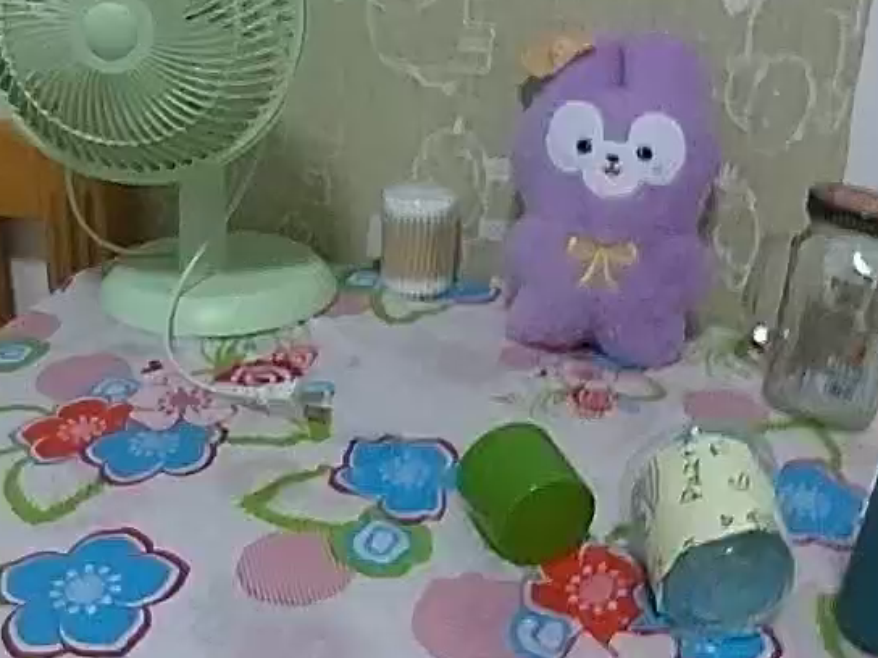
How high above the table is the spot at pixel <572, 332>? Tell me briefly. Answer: The spot at pixel <572, 332> is 0.7in above the table.
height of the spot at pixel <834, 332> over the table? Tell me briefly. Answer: The spot at pixel <834, 332> is 2.5in above the table.
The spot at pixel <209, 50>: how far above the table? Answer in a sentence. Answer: Measured up from the table, the spot at pixel <209, 50> is at 7.7in.
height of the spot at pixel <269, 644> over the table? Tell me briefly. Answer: The spot at pixel <269, 644> is 0.0in above the table.
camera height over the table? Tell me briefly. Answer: The camera is 10.6in above the table.
